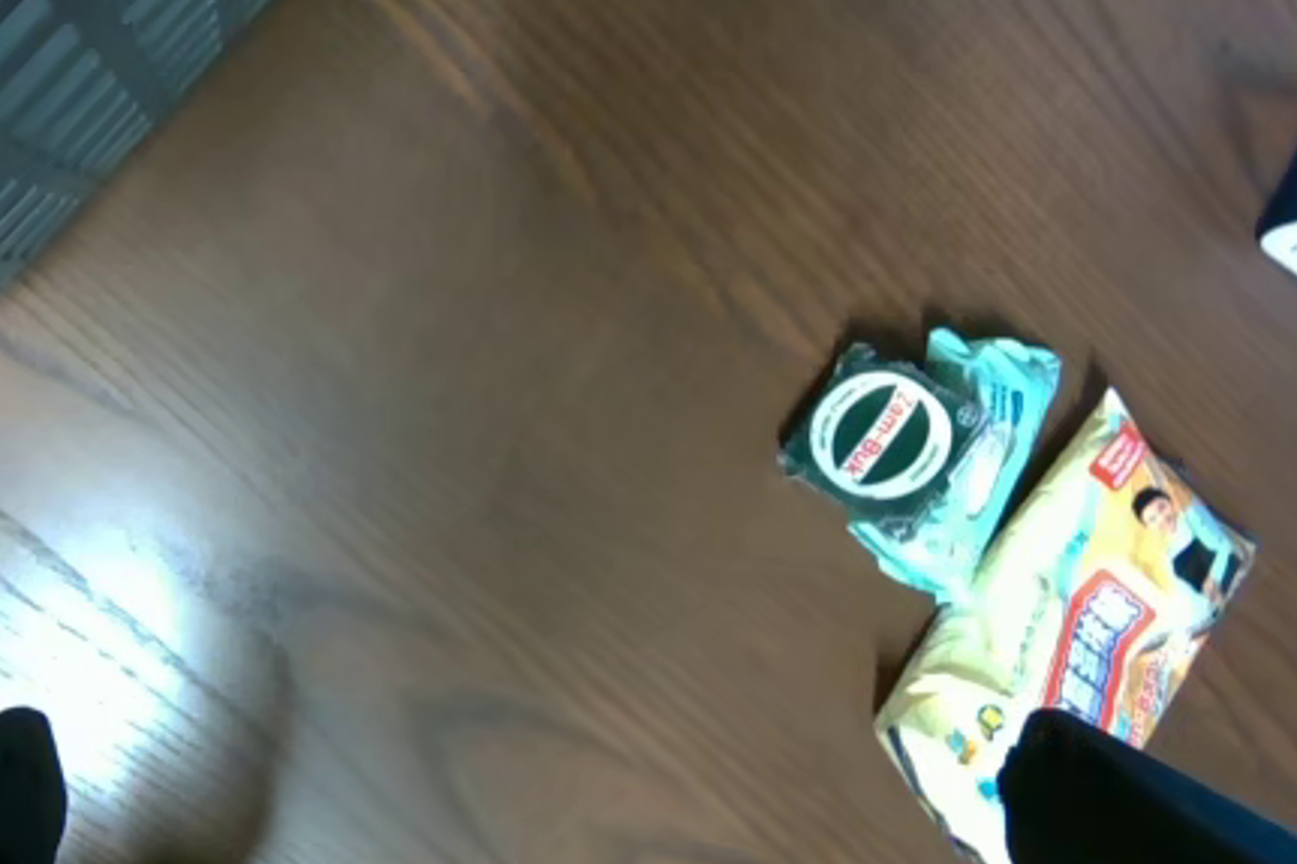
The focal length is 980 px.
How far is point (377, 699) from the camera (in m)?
0.420
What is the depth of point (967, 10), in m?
0.435
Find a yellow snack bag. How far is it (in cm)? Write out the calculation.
Pixel: (1114, 567)
Edges: (935, 816), (1187, 486)
Apparent size = sqrt((1187 - 935)**2 + (816 - 486)**2) = 415 px
Physical size ~ 18.8 cm
Distance from the camera = focal length * physical size / apparent size = 980 * 18.8 / 415 = 44.4 cm
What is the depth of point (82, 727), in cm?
40.0
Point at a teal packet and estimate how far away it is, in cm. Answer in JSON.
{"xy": [994, 371], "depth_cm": 42.0}
